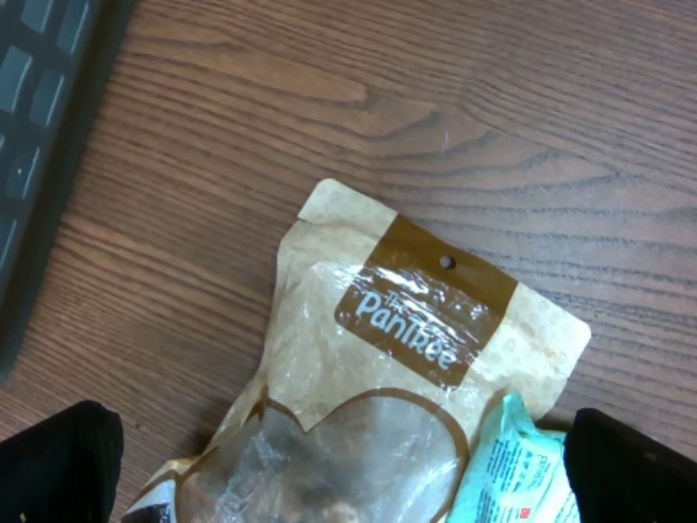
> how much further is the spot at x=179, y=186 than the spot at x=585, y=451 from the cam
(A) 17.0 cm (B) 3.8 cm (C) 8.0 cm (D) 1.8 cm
A
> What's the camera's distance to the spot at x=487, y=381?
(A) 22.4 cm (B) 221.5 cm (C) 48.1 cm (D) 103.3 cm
A
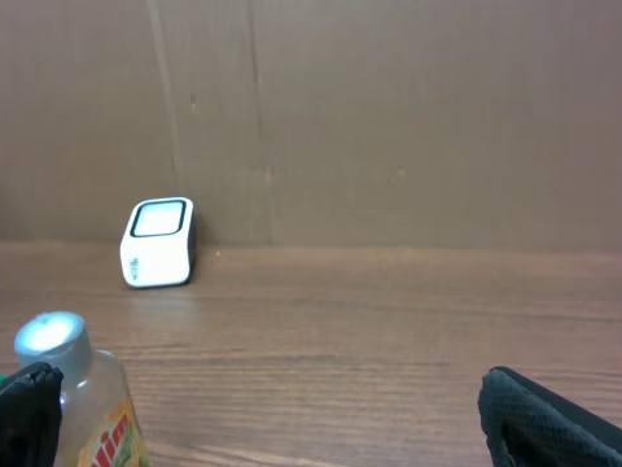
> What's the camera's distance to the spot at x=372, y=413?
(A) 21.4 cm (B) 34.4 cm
B
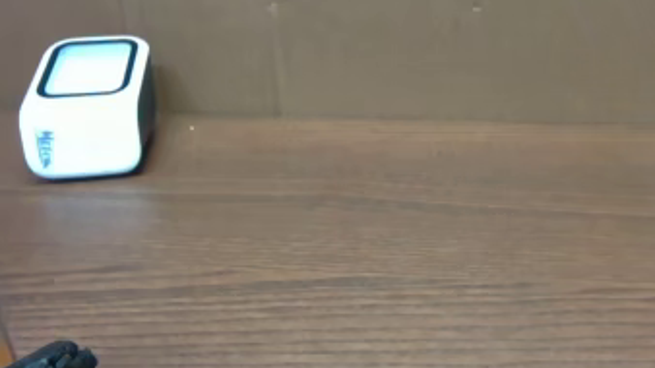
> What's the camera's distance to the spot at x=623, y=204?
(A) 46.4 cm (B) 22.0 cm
A
